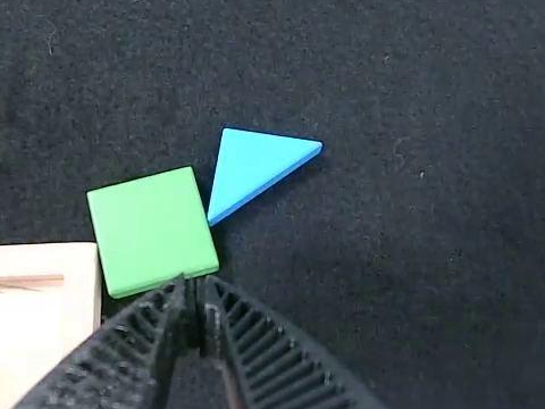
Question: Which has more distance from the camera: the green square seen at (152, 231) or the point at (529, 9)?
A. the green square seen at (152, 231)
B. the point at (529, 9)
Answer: B

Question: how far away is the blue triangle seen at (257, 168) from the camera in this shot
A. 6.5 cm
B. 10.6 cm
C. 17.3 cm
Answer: C

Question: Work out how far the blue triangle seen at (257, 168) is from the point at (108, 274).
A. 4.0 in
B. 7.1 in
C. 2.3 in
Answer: C

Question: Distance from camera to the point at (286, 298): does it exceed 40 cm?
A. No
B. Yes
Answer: A

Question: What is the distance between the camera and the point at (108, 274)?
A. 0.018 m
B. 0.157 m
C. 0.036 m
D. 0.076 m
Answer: B

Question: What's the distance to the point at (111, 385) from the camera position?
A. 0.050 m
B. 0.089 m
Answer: B

